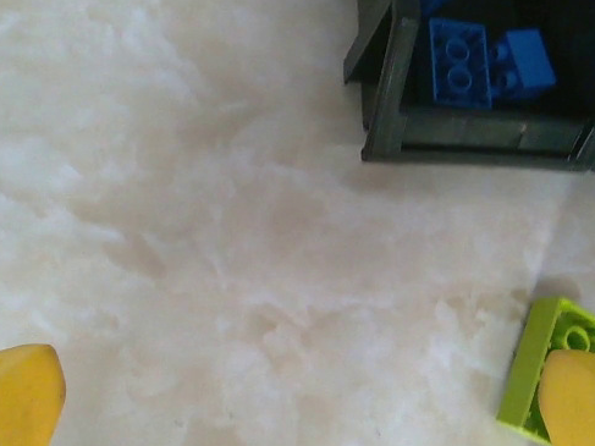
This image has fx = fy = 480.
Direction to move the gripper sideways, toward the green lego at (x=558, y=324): right.
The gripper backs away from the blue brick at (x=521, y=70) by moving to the left.
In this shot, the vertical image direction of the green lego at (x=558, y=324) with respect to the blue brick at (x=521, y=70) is down.
